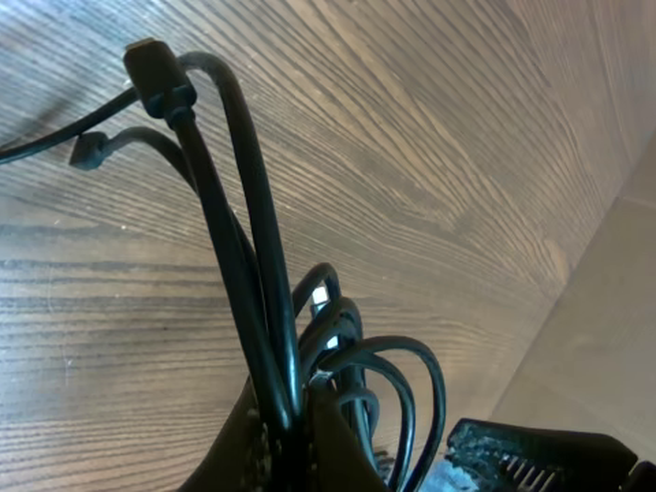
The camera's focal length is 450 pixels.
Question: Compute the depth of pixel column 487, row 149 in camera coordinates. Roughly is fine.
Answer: About 457 mm.

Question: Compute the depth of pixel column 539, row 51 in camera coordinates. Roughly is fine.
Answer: About 449 mm.

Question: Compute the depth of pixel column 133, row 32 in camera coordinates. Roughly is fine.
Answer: About 192 mm.

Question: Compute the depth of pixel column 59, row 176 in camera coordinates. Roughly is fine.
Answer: About 194 mm.

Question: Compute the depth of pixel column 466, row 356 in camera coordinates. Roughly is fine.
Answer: About 677 mm.

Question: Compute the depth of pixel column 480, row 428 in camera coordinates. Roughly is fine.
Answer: About 199 mm.

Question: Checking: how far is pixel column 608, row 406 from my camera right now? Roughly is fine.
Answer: Around 817 mm.

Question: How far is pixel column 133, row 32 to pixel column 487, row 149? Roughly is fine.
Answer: Roughly 362 mm.

